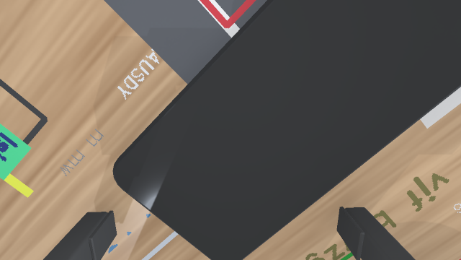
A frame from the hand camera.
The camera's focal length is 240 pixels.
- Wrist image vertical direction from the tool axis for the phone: up
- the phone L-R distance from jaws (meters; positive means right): 0.02
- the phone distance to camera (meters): 0.09
